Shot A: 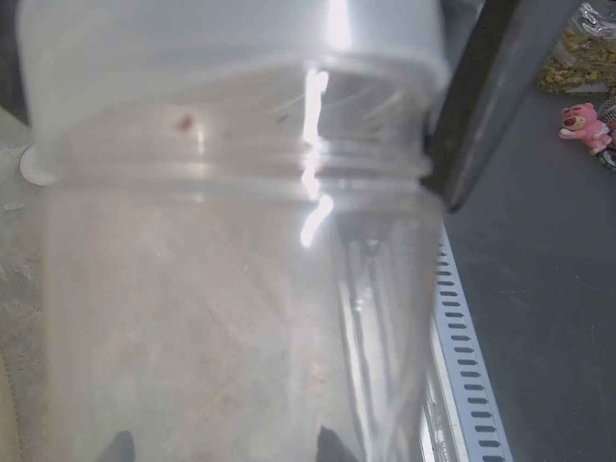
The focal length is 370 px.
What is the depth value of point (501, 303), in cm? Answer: 44.6
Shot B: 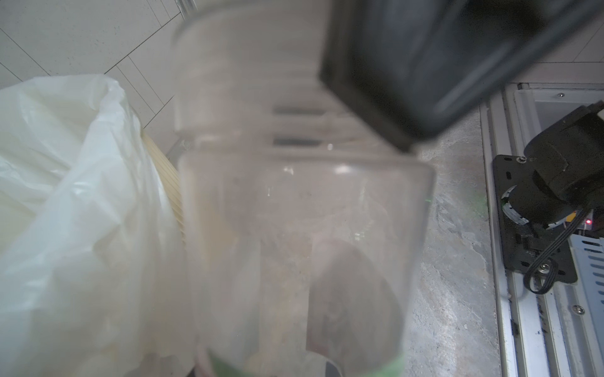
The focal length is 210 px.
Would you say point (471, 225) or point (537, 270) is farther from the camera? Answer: point (471, 225)
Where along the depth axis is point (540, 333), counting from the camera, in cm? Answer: 26.4
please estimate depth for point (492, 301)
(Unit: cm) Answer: 28.7
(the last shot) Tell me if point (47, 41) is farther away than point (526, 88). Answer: nope
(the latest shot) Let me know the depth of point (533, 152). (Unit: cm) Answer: 27.4
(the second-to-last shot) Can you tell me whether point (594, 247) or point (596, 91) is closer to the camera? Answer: point (594, 247)
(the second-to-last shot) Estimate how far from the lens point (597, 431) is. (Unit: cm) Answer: 40.6
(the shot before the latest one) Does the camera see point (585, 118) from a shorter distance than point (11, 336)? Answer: nope
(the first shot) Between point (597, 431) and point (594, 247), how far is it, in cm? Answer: 20.7
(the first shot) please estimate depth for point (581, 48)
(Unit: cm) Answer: 65.3
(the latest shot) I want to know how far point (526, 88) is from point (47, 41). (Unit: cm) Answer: 93.9
